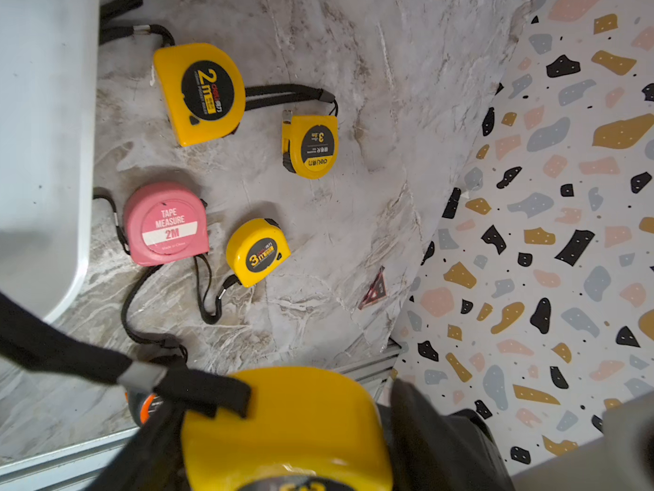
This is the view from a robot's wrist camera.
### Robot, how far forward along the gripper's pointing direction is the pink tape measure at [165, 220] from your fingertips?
14.7 centimetres

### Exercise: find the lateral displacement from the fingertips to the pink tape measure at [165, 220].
9.7 centimetres to the left

